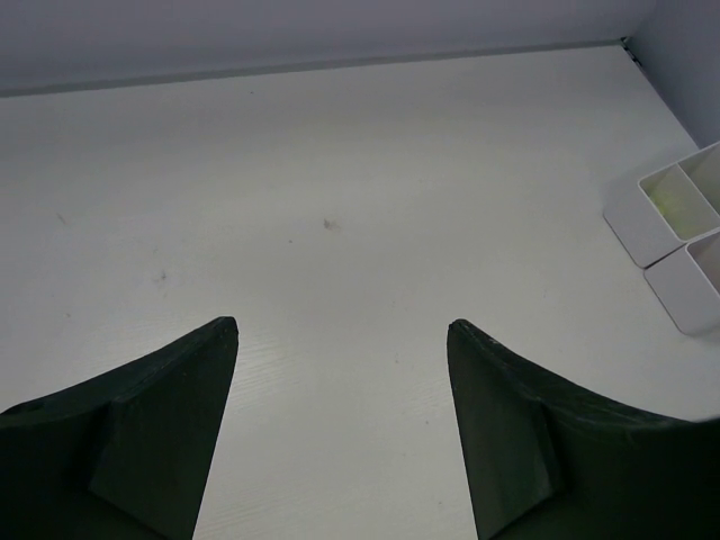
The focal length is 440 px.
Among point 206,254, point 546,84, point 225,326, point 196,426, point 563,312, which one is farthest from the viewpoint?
point 546,84

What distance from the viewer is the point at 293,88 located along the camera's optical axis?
1.995ft

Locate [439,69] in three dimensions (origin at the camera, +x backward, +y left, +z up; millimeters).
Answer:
(-671, -129, 318)

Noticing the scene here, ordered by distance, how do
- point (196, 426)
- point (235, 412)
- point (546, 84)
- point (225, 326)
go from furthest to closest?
point (546, 84) > point (235, 412) > point (225, 326) > point (196, 426)

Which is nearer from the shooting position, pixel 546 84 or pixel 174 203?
pixel 174 203

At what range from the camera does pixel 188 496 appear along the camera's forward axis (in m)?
0.107

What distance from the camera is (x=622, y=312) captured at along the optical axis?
53.1 cm

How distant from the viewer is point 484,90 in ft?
2.185

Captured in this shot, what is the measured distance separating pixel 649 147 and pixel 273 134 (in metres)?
0.565

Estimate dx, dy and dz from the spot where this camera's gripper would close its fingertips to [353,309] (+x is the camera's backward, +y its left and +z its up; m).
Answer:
(-0.331, -0.004, -0.019)

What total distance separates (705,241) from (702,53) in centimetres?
40.3

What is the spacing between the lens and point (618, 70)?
0.739m

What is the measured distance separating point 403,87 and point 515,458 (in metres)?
0.640

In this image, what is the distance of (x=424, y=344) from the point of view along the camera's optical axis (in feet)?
1.560

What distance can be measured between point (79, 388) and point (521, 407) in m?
0.086

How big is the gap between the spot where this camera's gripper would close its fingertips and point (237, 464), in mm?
310

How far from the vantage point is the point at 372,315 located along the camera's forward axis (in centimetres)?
48.1

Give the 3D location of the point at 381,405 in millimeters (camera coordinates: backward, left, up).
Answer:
(-441, -26, -129)

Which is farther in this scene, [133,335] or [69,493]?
[133,335]

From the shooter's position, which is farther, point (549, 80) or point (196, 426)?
point (549, 80)

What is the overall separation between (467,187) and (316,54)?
0.302 m

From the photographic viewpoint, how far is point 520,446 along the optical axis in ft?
0.274

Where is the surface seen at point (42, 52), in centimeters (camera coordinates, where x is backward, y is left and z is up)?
(-53.2, 38.3, 27.4)

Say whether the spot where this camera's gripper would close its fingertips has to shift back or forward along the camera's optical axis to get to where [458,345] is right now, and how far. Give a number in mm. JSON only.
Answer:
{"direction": "back", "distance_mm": 18}

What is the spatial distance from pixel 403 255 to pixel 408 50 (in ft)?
1.223

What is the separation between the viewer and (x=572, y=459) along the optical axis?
0.064 m

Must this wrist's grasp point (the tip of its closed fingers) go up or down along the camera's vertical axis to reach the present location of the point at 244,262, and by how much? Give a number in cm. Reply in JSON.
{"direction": "up", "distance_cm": 3.2}
